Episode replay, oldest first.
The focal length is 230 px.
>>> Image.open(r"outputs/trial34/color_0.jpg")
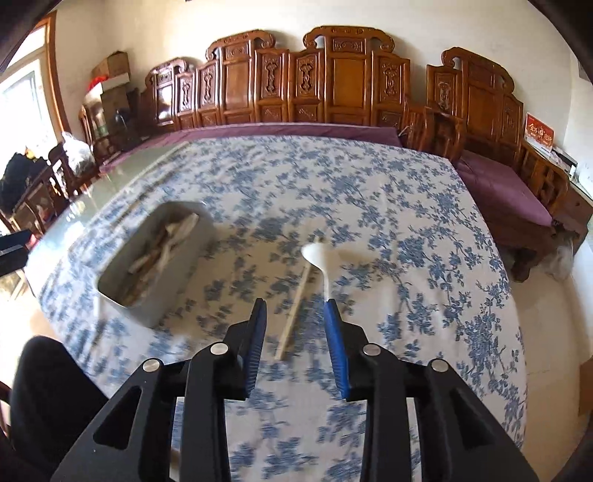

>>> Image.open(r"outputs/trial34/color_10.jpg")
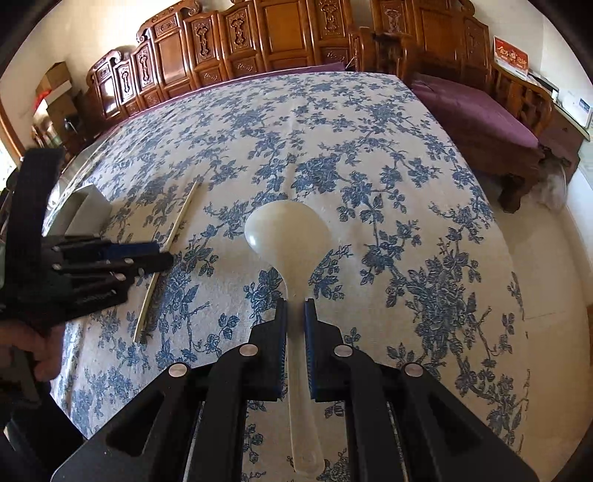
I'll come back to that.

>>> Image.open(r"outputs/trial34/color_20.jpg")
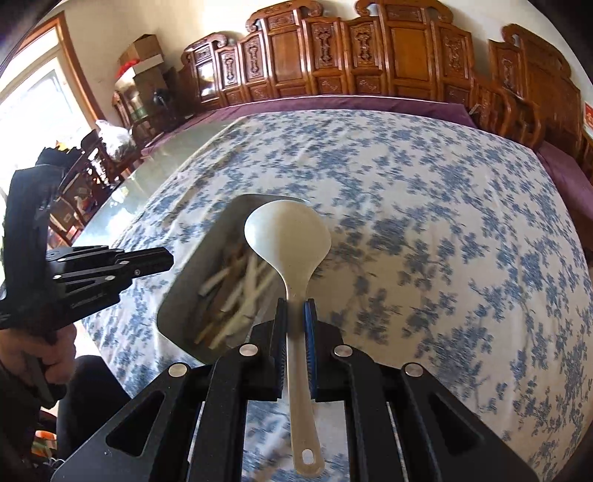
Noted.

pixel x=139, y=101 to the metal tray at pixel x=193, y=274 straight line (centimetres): 196.6
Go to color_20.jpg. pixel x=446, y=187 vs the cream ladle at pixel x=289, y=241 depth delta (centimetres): 18.2
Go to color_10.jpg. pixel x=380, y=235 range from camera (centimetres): 18.1
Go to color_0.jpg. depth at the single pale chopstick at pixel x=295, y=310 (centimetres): 26.7
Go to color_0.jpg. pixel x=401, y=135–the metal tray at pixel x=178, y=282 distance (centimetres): 116.7
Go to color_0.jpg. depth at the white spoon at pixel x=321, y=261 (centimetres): 28.7
